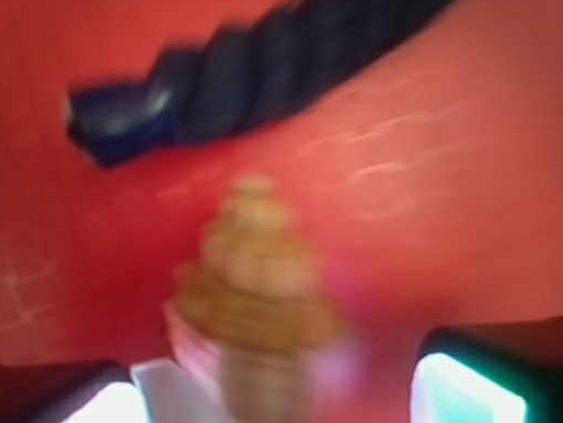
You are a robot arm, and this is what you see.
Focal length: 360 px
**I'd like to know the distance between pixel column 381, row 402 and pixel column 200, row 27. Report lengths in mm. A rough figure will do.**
91

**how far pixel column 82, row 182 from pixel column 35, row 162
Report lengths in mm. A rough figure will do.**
10

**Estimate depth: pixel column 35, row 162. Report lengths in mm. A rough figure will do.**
70

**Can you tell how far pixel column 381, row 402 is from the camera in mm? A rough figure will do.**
82

